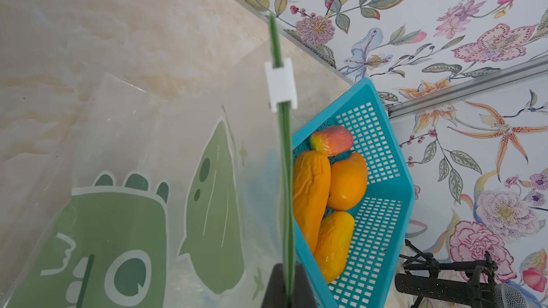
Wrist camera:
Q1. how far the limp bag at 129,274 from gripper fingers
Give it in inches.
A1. about 8.7 inches

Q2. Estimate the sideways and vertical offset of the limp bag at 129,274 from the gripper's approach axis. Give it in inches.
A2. left 6.0 inches, down 5.1 inches

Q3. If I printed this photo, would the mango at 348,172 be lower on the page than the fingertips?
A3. no

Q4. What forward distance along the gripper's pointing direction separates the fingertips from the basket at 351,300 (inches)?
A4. about 6.7 inches

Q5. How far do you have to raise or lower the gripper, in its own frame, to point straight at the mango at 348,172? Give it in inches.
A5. down 6.7 inches

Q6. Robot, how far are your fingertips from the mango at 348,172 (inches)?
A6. about 14.8 inches

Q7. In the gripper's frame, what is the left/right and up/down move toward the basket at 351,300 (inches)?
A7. right 3.7 inches, down 11.3 inches

